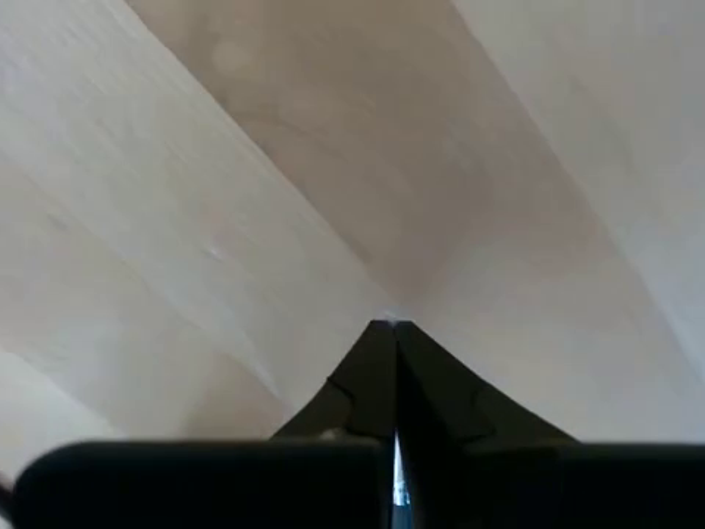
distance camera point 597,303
Close to 11.8 centimeters.

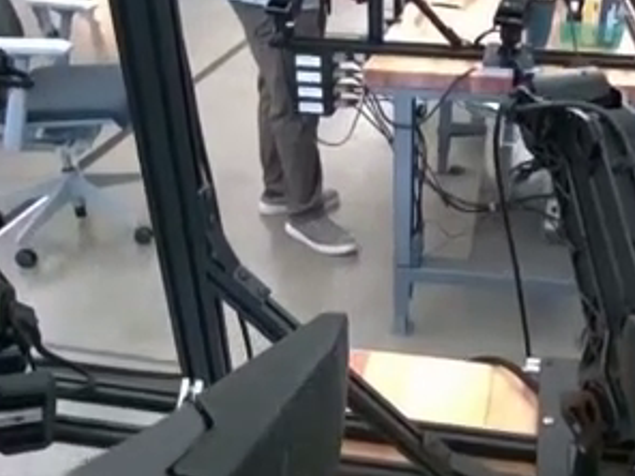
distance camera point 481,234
Close to 220.7 centimeters.

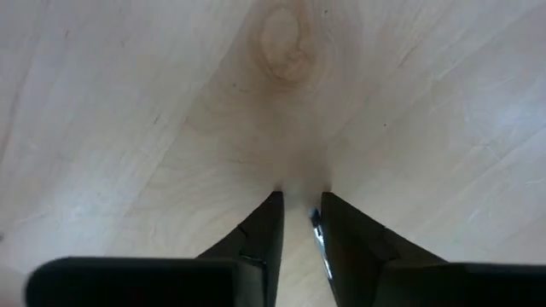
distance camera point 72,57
Close to 7.4 centimeters.

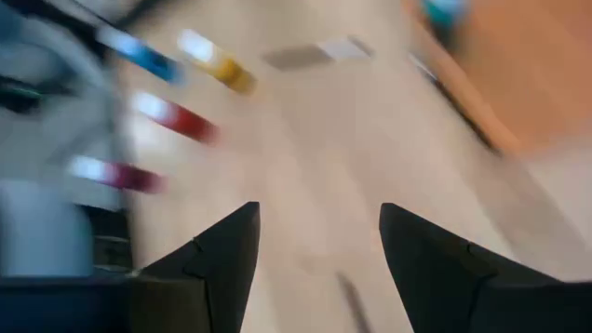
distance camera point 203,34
Close to 50.9 centimeters.

